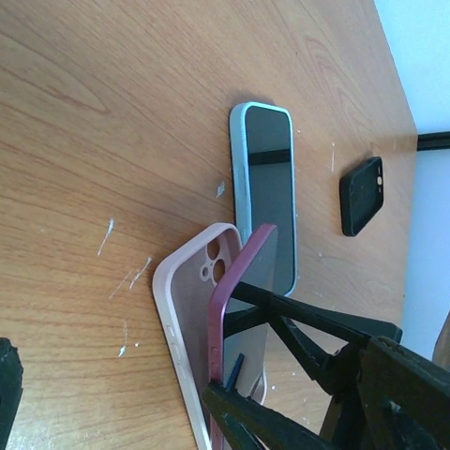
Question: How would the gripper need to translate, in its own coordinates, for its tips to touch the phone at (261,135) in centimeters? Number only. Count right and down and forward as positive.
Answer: [5.1, -2.1, 19.3]

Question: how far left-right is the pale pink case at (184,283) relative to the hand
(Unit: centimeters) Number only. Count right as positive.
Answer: -0.3

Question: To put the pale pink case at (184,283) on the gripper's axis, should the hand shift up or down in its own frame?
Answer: down

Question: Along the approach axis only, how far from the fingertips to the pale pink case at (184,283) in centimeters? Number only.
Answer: 10.3

